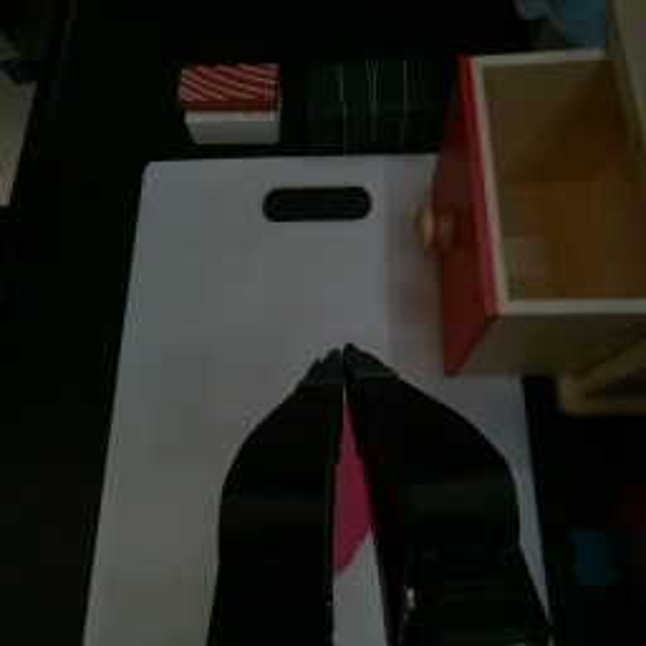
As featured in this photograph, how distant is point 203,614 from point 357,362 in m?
0.171

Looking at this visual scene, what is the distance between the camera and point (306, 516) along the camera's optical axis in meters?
0.070

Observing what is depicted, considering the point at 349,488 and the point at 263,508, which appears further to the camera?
the point at 349,488

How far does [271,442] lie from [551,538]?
8.59 inches

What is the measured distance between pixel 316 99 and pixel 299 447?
24.2cm

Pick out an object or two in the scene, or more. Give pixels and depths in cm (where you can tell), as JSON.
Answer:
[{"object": "dark green sushi block", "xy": [379, 102], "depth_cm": 27.6}, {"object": "red-and-white block", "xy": [225, 92]}]

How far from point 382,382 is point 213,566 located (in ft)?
0.566

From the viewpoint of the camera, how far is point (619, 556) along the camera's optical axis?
225 millimetres

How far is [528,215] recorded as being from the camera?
0.887 ft

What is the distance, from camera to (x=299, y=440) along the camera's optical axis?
86mm

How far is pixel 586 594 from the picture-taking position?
0.727ft

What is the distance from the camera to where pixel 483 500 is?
0.071m

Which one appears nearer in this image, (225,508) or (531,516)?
(225,508)

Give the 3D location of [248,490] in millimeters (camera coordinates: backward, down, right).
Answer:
(-72, 23, -14)

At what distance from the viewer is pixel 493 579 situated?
0.221 ft

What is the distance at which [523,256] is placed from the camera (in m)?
0.263

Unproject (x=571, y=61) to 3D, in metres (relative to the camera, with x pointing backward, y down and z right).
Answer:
(-0.208, -0.104, 0.132)
